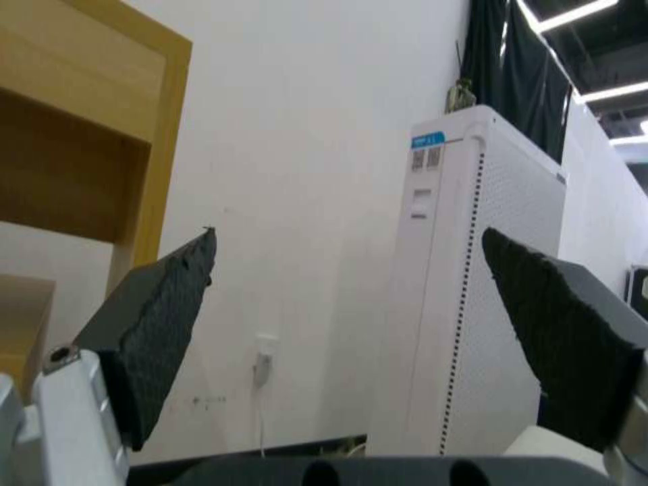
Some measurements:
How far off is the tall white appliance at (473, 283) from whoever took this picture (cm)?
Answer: approx. 90.2 cm
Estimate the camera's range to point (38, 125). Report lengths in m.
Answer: approx. 0.559 m
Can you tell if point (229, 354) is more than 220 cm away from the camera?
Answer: no
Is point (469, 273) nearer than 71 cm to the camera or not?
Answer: no
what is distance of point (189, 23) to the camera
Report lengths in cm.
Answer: approx. 100.6 cm
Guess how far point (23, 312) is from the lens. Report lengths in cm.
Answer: approx. 45.9 cm
